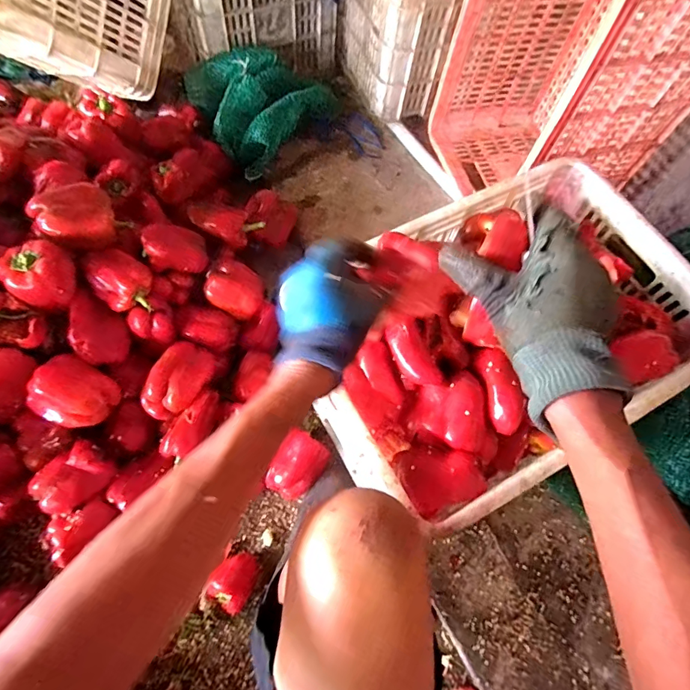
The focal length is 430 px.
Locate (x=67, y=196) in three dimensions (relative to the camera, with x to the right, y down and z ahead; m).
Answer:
(-0.439, -0.234, 0.685)

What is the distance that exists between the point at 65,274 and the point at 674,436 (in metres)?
0.973

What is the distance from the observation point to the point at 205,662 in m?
0.675

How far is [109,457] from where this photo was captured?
0.722 m

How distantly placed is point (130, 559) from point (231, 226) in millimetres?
694

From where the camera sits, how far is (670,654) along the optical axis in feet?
0.783

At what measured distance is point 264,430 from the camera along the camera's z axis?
32.5 cm

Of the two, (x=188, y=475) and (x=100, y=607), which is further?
(x=188, y=475)

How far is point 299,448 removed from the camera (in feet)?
2.369

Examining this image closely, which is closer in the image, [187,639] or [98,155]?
[187,639]

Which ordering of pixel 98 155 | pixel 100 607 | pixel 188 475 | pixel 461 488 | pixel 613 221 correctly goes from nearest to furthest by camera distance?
1. pixel 100 607
2. pixel 188 475
3. pixel 461 488
4. pixel 613 221
5. pixel 98 155

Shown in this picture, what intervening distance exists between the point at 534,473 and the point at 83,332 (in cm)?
67.7

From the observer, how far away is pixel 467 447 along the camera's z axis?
507 millimetres

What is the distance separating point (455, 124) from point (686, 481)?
87.2cm

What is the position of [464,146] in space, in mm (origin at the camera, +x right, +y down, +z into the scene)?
(284, -470, 1030)

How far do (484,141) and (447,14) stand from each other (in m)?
0.282

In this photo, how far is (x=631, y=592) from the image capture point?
10.35 inches

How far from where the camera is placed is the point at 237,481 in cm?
30.8

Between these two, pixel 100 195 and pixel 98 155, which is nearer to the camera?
pixel 100 195

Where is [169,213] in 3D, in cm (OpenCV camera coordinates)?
(-34.3, -25.7, 84.6)

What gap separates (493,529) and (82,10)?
1174 mm

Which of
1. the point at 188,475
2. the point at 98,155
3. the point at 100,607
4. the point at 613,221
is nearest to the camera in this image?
the point at 100,607

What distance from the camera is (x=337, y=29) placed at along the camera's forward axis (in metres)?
1.065
